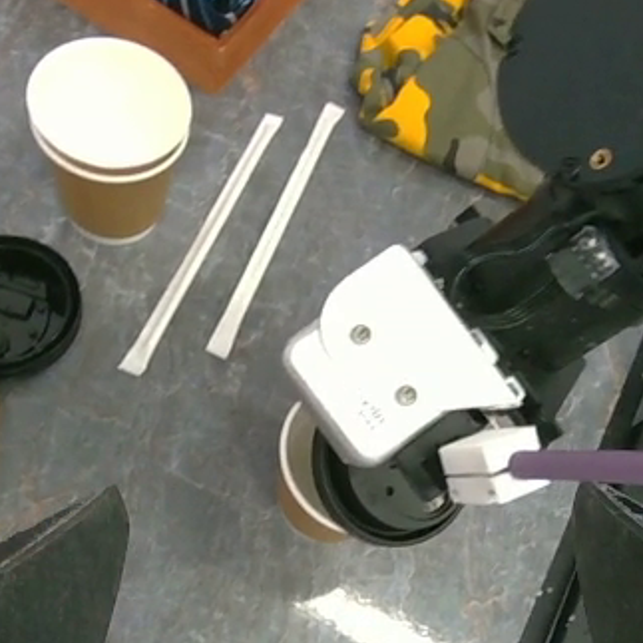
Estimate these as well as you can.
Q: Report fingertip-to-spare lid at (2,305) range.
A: 0.395 m.
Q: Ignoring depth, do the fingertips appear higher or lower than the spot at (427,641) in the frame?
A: Higher.
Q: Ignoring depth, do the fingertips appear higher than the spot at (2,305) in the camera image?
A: No.
